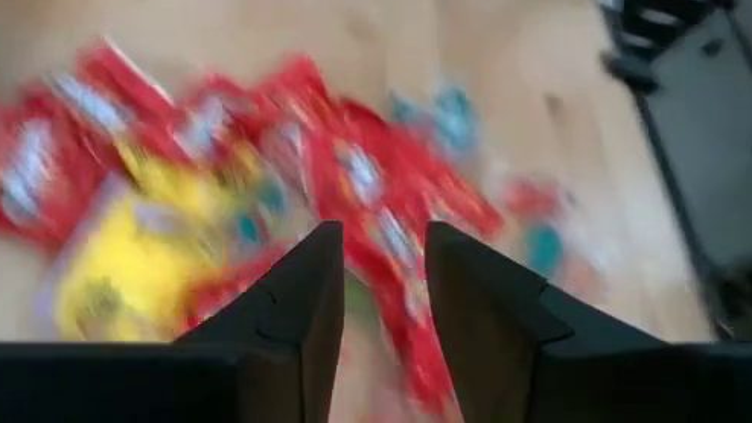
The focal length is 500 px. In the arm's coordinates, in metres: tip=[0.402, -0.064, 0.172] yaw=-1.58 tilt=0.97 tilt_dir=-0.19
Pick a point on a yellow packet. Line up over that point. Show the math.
Yellow packet: at (146, 253)
Spot straight below the gripper: (279, 385)
Gap right in the picture ~ -0.077 m
Gap up in the picture ~ 0.057 m
Picture right, in the arm's axes = (cos(yaw), sin(yaw)) = (cos(-1.58), sin(-1.58)) = (-0.009, -1.000)
Picture up, in the arm's axes = (-sin(yaw), cos(yaw)) = (1.000, -0.009)
Move = gap right * picture right + gap up * picture up = -0.077 * (-0.009, -1.000) + 0.057 * (1.000, -0.009) = (0.058, 0.076) m
Target = tip + move = (0.402, -0.064) + (0.058, 0.076) = (0.460, 0.012) m
Distance to move = sqrt(0.058**2 + 0.076**2) = 0.096 m
Already lined up (within 0.02 m)? 0.096 >= 0.02, so no
